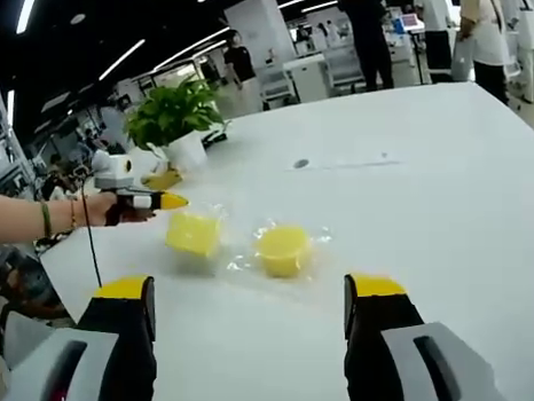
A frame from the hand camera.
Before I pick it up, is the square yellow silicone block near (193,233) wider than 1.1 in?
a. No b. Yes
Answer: b. Yes
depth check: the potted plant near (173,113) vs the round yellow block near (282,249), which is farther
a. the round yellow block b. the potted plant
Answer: b. the potted plant
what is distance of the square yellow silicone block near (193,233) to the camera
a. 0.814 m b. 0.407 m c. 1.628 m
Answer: b. 0.407 m
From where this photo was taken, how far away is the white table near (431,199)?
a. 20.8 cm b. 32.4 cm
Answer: b. 32.4 cm
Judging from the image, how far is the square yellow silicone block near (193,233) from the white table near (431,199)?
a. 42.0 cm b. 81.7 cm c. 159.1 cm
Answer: a. 42.0 cm
